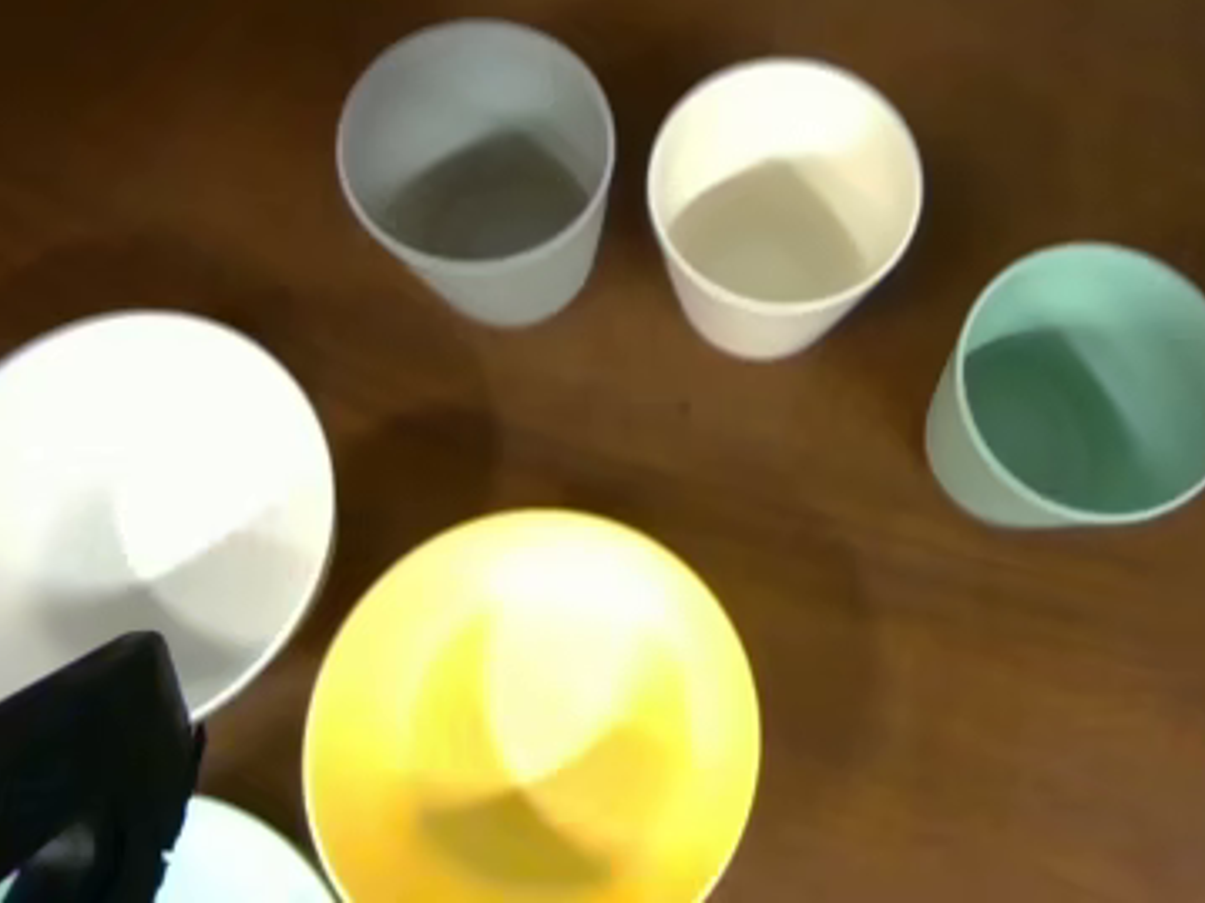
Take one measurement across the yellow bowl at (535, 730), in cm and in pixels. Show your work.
Real size ~ 12.3 cm
Opposite edges: (310, 706), (756, 706)
Apparent size = 756 - 310 = 446 px
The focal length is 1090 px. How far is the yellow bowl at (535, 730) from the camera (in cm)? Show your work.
Distance = focal length * real size / apparent size = 1090 * 12.3 / 446 = 30.1 cm
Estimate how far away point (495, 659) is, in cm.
33.2
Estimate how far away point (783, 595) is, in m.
0.35
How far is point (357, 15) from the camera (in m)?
0.42
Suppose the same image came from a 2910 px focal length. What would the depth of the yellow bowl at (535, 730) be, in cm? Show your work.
Distance = focal length * real size / apparent size = 2910 * 12.3 / 446 = 80.3 cm
